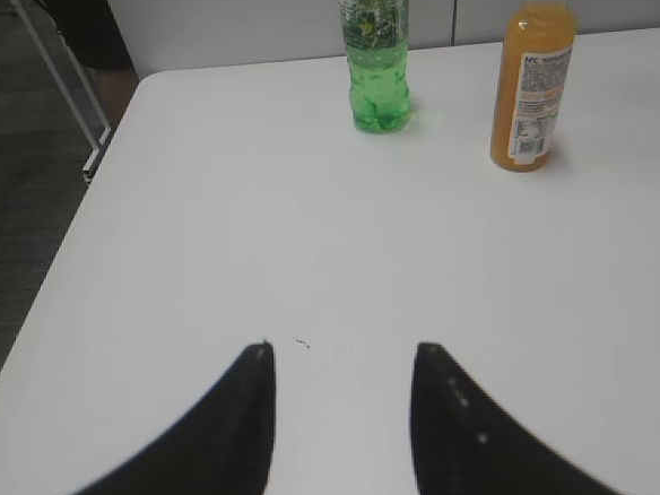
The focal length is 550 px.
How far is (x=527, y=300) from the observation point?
0.410m

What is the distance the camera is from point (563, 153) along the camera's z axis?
0.515 metres

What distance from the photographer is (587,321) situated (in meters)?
0.393

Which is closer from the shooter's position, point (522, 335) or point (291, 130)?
point (522, 335)

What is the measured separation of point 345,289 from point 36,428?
0.232m

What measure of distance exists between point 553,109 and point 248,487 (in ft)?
1.425

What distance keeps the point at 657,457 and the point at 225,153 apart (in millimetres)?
434

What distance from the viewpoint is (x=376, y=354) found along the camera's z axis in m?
0.391

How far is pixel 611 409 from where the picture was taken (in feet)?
1.150

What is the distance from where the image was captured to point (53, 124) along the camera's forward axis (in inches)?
68.69

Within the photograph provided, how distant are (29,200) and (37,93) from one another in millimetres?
566

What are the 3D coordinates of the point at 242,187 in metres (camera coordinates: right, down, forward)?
(-0.083, -0.057, 0.522)

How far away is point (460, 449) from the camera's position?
0.272ft

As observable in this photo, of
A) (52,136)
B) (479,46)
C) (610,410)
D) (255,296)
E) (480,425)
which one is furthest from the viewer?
(52,136)

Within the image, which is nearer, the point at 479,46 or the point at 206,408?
the point at 206,408

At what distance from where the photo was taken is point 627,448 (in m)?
0.335

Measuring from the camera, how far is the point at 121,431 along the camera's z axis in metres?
0.370

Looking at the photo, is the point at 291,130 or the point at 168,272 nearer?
the point at 168,272

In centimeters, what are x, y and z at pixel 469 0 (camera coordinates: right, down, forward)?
(15.7, -27.7, 62.2)

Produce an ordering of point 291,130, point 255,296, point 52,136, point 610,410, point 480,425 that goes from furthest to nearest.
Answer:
point 52,136
point 291,130
point 255,296
point 610,410
point 480,425

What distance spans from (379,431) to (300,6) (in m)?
0.475

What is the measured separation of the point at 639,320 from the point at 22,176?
163.4 centimetres

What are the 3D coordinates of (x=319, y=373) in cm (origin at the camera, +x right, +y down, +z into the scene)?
(-0.7, 8.7, 38.5)
